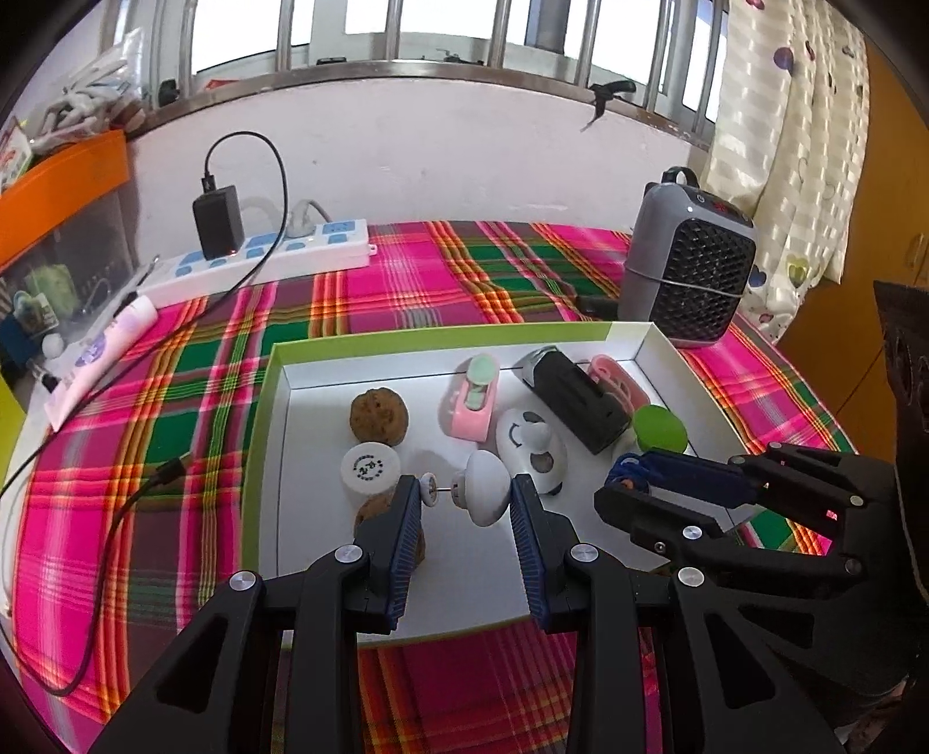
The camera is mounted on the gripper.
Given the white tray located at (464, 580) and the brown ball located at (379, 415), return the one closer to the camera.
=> That would be the white tray.
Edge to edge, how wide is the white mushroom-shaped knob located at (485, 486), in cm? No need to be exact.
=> About 2 centimetres, judging by the image.
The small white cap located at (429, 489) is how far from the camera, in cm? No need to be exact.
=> Somewhere near 12 centimetres.
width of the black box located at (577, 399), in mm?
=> Close to 29 millimetres.
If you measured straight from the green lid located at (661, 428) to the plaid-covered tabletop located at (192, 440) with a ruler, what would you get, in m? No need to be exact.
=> The distance is about 0.26 metres.
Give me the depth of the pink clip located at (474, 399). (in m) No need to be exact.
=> It's 0.18 metres away.
